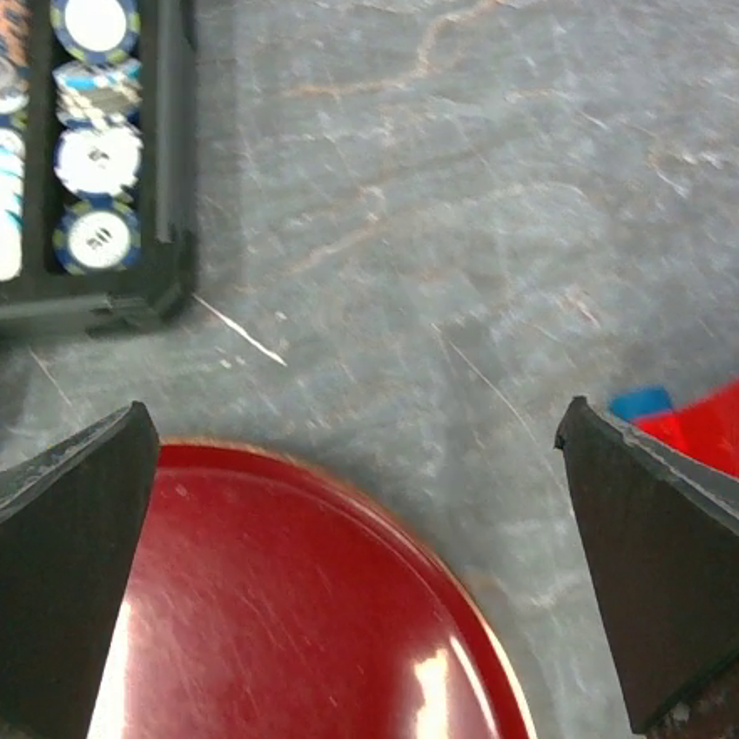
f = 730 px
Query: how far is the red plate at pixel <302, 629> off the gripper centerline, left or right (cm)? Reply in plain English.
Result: I'd say 2.5 centimetres left.
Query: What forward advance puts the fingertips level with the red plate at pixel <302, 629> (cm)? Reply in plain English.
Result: That'd be 1.7 centimetres.
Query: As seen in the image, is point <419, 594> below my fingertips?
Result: Yes.
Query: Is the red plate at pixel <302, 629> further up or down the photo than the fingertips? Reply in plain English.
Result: In the photo, the red plate at pixel <302, 629> appears further down.
